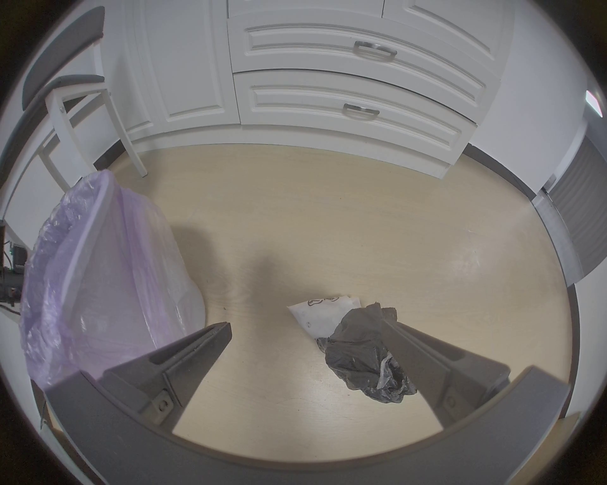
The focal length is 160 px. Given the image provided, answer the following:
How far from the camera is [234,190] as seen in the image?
41.8cm

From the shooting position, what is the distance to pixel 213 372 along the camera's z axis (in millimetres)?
203

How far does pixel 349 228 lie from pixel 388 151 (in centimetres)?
37.1

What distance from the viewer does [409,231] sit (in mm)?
369

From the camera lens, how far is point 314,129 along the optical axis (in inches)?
19.19

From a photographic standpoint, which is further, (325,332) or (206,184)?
(206,184)

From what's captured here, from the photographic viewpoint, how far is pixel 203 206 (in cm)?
38.6

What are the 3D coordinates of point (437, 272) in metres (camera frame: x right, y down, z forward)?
(0.309, 0.069, 0.312)

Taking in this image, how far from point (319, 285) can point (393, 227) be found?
0.24m

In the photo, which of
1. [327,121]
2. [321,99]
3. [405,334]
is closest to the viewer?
[405,334]

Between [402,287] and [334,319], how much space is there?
0.19 m

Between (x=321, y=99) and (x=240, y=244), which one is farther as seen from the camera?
(x=321, y=99)

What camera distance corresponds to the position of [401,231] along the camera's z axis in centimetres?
36.6

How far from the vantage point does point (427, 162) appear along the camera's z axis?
47.6 centimetres

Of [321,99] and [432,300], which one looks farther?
[321,99]

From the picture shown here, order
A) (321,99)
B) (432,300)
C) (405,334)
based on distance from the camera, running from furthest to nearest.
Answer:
(321,99)
(432,300)
(405,334)

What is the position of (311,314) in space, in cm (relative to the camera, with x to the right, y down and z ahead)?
(1.2, 10.1, 22.1)

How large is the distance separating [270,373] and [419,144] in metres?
0.73

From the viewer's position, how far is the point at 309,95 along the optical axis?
385 mm

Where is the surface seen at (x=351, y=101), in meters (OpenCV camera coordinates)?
(0.140, -0.414, 0.376)

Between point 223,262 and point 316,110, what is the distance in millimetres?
506

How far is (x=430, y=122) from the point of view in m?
0.36

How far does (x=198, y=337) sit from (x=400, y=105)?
625 millimetres
